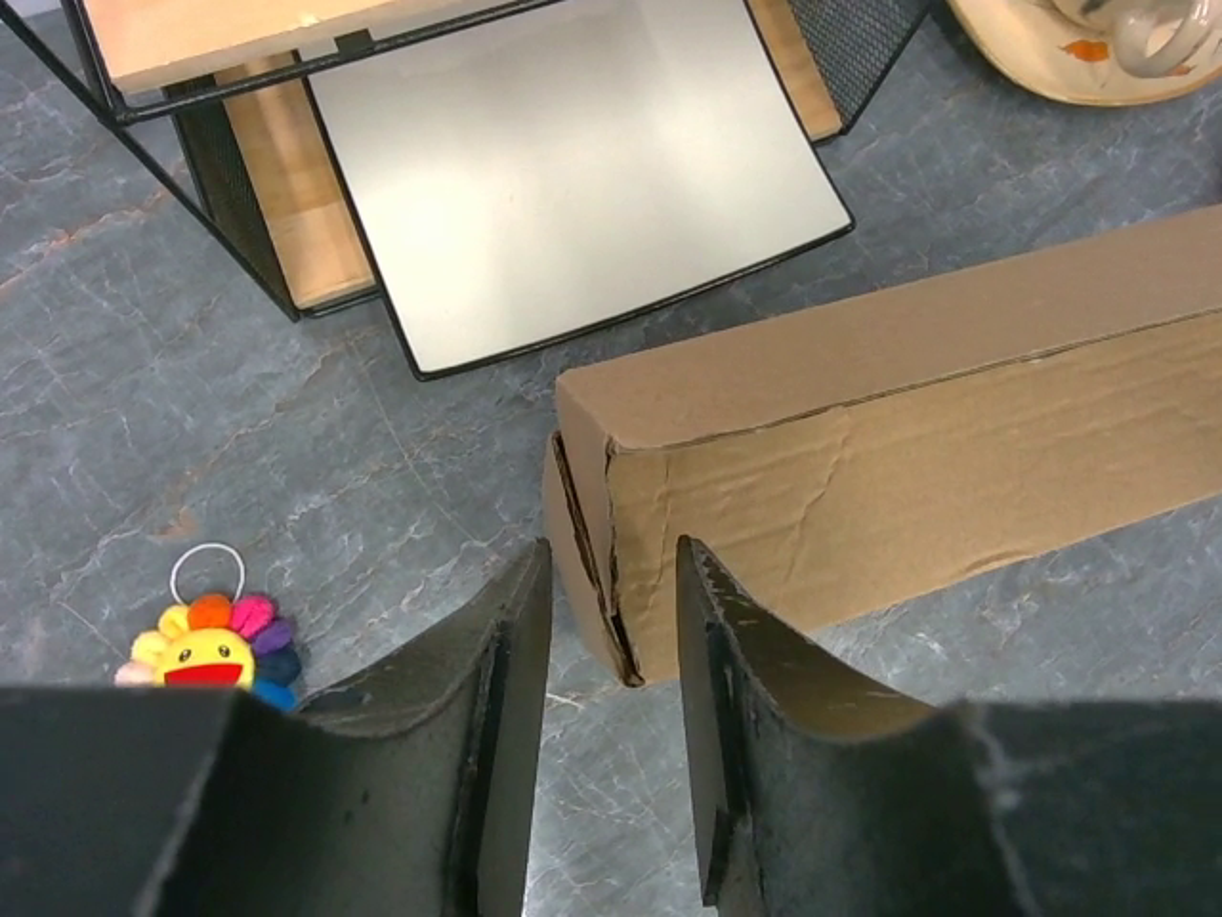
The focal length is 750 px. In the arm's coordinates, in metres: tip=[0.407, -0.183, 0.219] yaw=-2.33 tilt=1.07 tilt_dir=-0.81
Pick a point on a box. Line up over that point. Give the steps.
Box: pixel (871, 449)
Spot straight below the gripper: (608, 560)
Gap right in the image ≈ 0.064 m
Gap up in the image ≈ 0.027 m
Image right, in the arm's axes = (cos(yaw), sin(yaw)) = (cos(-2.33), sin(-2.33)) = (-0.688, -0.725)
Image up, in the arm's axes = (-sin(yaw), cos(yaw)) = (0.725, -0.688)
Move = gap right × image right + gap up × image up = 0.064 × (-0.688, -0.725) + 0.027 × (0.725, -0.688) = (-0.024, -0.065) m
New position = tip + move = (0.407, -0.183) + (-0.024, -0.065) = (0.383, -0.248) m
Distance to move = √((-0.024)² + (-0.065)²) = 0.069 m
Lined up to begin with (within 0.02 m)? 0.069 ≥ 0.02, so no
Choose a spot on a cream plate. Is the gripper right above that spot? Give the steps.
Cream plate: pixel (1051, 56)
Spot straight below the gripper: (608, 560)
Gap right in the image ≈ 0.253 m
Gap up in the image ≈ 0.281 m
Image right, in the arm's axes = (cos(yaw), sin(yaw)) = (cos(-2.33), sin(-2.33)) = (-0.688, -0.725)
Image up, in the arm's axes = (-sin(yaw), cos(yaw)) = (0.725, -0.688)
Move = gap right × image right + gap up × image up = 0.253 × (-0.688, -0.725) + 0.281 × (0.725, -0.688) = (0.030, -0.377) m
New position = tip + move = (0.407, -0.183) + (0.030, -0.377) = (0.437, -0.560) m
Distance to move = √(0.030² + (-0.377)²) = 0.378 m
Lined up (within 0.02 m)? 0.378 ≥ 0.02, so no
